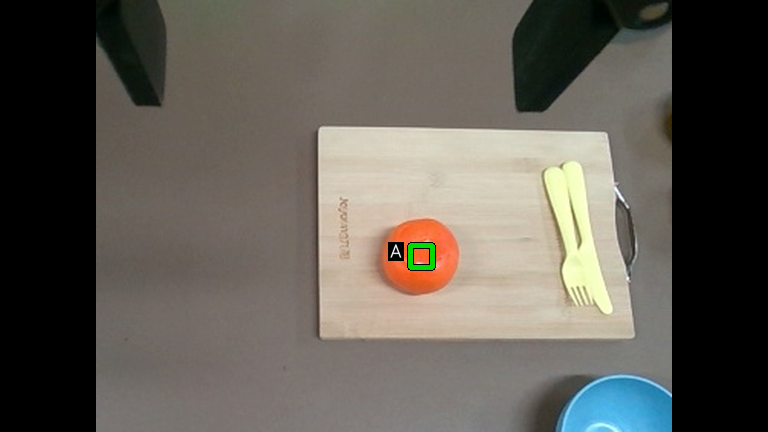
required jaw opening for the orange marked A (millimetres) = 78
